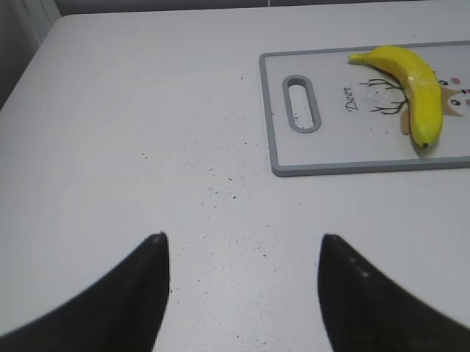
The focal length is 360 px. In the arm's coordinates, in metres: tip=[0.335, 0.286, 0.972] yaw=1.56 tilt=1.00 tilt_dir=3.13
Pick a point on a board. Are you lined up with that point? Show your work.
Board: pixel (353, 167)
Going straight down, the gripper lands: below the image
Offset right in the image: about 0.128 m
Offset up in the image: about 0.194 m
Image right, in the arm's axes = (cos(yaw), sin(yaw)) = (cos(1.56), sin(1.56)) = (0.011, 1.000)
Image up, in the arm's axes = (-sin(yaw), cos(yaw)) = (-1.000, 0.011)
Move = offset right * image right + offset up * image up = 0.128 * (0.011, 1.000) + 0.194 * (-1.000, 0.011) = (-0.193, 0.130) m
Goal = tip + move = (0.335, 0.286) + (-0.193, 0.130) = (0.142, 0.416) m
Length of the move = sqrt((-0.193)^2 + 0.130^2) = 0.233 m
Lined up (within 0.02 m)? 0.233 >= 0.02, so no
